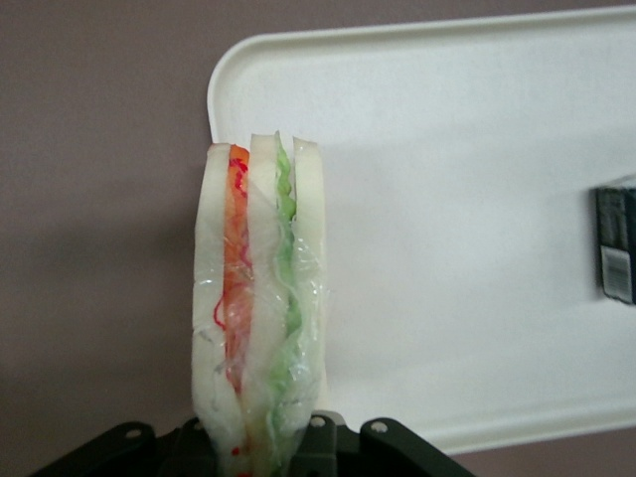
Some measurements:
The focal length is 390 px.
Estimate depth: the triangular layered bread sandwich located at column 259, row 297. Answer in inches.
4.3
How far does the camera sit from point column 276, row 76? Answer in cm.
21.2
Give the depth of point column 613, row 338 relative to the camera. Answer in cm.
26.4
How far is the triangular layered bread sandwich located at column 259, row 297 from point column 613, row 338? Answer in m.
0.272
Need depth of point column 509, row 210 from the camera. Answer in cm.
23.9
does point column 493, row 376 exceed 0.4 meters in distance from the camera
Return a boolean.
false
